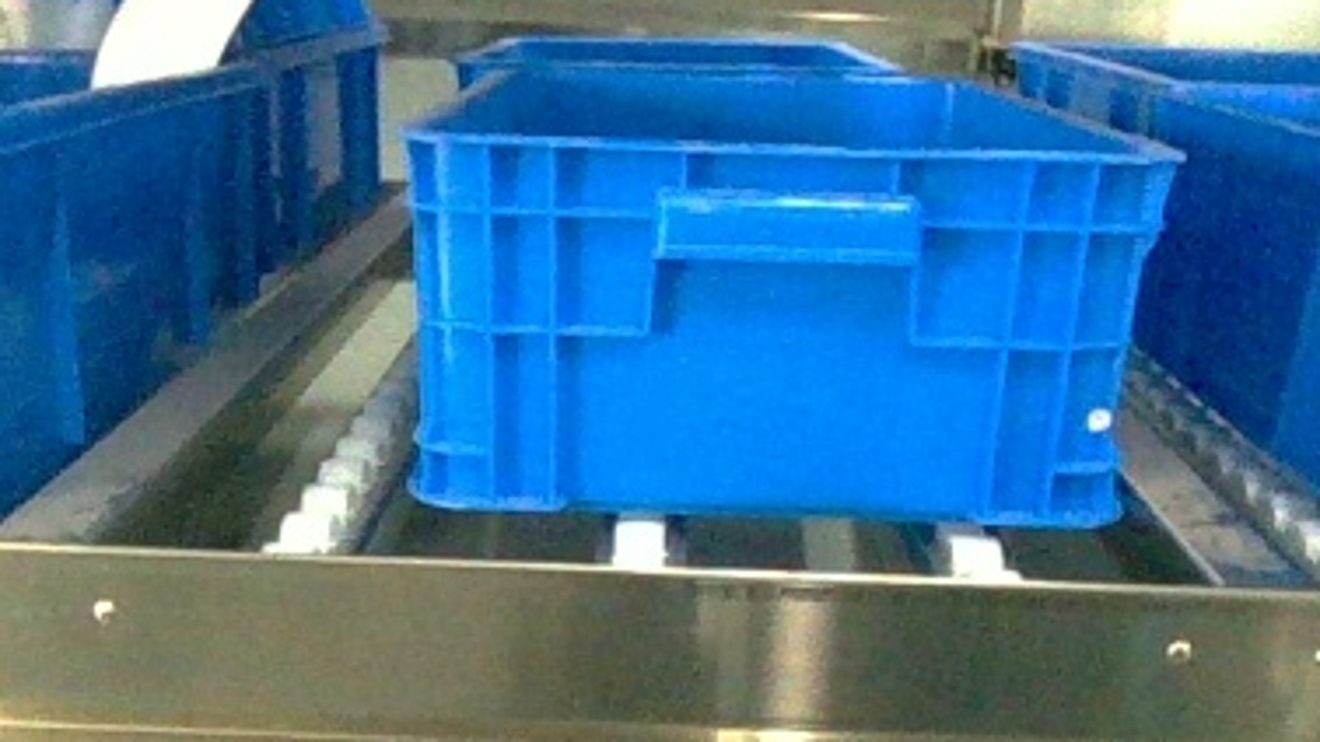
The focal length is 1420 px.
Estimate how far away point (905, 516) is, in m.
0.627
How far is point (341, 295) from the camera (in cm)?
96.9
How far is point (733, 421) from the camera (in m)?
0.610
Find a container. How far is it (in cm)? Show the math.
Position in the image: (723, 288)
Endpoints: (421, 285), (1128, 305)
Span in pixels = √((1128 − 421)² + (305 − 285)²) = 707 px
Physical span ≈ 29.3 cm
Depth = focal length × physical span / span in pixels = 1420 × 29.3 / 707 = 58.8 cm
